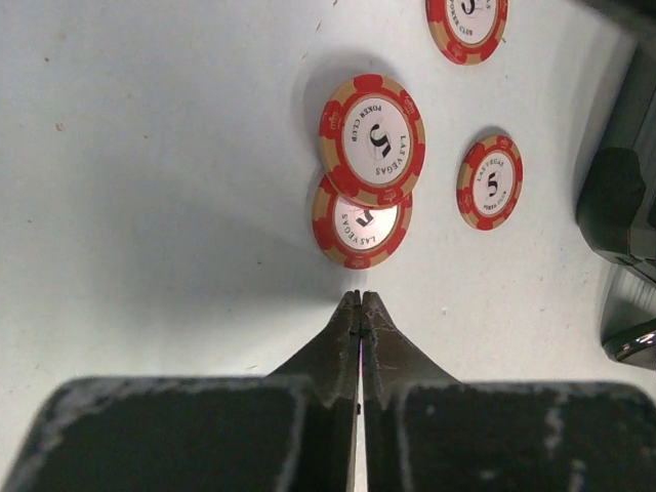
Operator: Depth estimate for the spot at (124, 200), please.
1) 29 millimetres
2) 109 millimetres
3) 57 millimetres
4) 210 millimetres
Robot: 2
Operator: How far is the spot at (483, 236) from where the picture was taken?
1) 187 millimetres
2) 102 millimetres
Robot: 1
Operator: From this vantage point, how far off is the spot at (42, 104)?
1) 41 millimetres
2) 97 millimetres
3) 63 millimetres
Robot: 2
